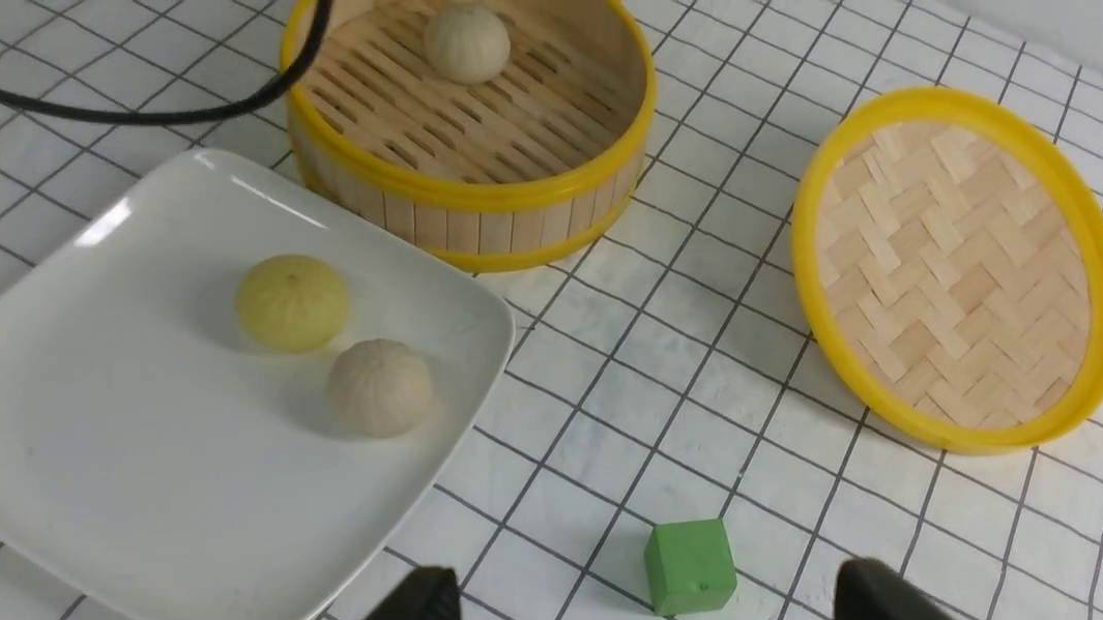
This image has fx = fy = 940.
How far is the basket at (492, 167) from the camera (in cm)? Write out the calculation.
Physical size ≈ 20.5 cm
Edges: (290, 136), (645, 136)
Size in pixels = 645 - 290 = 355 px
Distance from the camera = focal length · physical size / size in pixels = 940 · 20.5 / 355 = 54.3 cm
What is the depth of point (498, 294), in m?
0.558
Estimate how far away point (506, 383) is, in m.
0.525
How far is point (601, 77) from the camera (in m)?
0.624
